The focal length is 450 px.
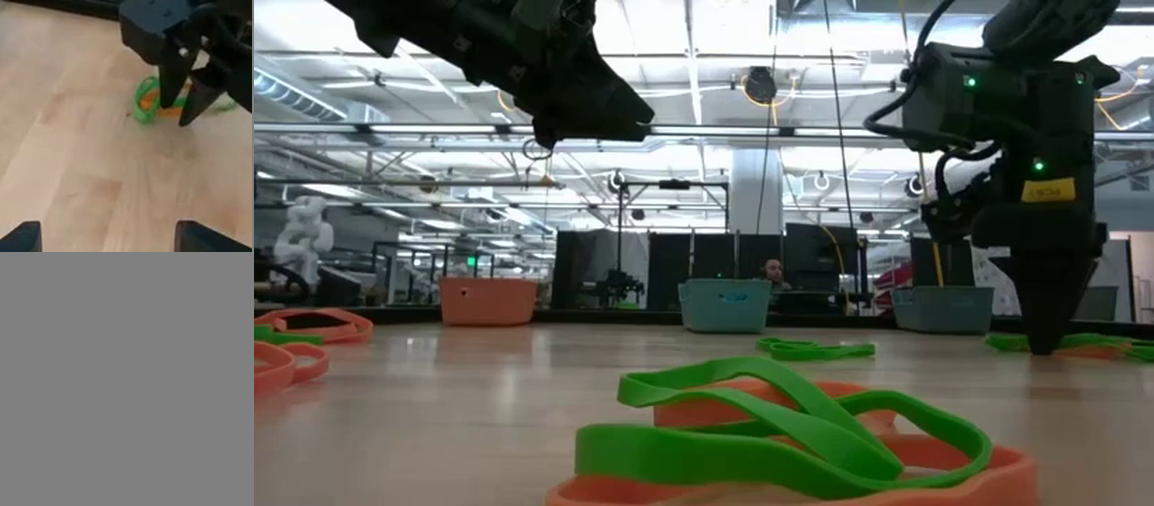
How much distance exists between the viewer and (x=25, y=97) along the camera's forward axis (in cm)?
44.3

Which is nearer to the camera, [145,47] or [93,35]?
[145,47]

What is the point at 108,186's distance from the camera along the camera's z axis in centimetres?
36.5

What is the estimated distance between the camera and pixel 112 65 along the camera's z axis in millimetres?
509

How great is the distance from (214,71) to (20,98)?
0.610ft

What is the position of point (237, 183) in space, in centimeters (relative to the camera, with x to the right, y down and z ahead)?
(9.2, 4.9, 38.9)

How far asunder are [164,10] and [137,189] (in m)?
0.138

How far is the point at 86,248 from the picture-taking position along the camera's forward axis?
1.025 ft

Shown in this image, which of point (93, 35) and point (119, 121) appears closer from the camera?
point (119, 121)

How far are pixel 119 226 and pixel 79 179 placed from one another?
0.056m

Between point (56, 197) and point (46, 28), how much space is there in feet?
0.917

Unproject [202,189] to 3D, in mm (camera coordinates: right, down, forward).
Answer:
(62, 53, 378)

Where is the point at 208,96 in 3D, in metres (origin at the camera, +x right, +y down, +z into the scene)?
(0.068, -0.024, 0.399)

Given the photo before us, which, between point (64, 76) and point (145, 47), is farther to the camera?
point (64, 76)

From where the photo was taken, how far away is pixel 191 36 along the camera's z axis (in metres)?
0.343

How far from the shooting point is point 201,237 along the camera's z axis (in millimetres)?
96

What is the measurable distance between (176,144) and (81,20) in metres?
0.249

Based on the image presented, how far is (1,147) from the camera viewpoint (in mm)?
382

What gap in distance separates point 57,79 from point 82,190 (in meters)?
0.160

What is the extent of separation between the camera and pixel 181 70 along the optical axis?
414 millimetres

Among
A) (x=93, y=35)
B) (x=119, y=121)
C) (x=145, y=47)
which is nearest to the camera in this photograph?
(x=145, y=47)

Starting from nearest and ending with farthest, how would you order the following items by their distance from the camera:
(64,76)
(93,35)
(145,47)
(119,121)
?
(145,47) → (119,121) → (64,76) → (93,35)

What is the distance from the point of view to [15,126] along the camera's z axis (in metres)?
0.407
